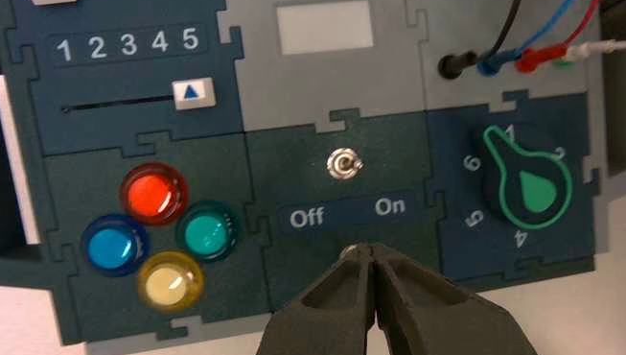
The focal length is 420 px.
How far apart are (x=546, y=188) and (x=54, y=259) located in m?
0.261

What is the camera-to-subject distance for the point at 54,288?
222 mm

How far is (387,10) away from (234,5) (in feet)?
0.264

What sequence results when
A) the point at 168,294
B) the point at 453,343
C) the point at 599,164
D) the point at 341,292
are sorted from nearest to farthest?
1. the point at 453,343
2. the point at 341,292
3. the point at 168,294
4. the point at 599,164

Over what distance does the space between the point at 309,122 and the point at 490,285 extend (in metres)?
0.144

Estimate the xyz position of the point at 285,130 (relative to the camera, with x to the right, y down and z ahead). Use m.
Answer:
(-0.014, -0.025, 0.224)

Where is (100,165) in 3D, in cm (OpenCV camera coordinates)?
(-10.7, -0.6, 21.8)

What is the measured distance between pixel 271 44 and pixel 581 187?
199 mm

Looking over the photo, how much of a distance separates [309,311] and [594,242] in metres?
0.234

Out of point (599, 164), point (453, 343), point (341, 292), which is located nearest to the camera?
point (453, 343)

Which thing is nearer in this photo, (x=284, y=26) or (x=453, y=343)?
(x=453, y=343)

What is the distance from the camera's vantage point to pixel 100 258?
0.214 m

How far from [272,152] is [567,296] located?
286mm

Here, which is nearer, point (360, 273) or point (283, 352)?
point (283, 352)

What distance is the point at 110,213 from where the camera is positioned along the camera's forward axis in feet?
0.723

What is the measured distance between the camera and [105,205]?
22.0 centimetres

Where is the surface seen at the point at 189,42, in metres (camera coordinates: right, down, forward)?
(-0.062, -0.068, 0.217)

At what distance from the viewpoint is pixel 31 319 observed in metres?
0.309

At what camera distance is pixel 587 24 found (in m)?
0.230

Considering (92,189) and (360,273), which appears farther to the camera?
(92,189)

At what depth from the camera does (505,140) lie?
21.2 centimetres

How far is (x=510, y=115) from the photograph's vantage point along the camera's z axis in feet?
0.763

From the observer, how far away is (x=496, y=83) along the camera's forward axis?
23.0 cm
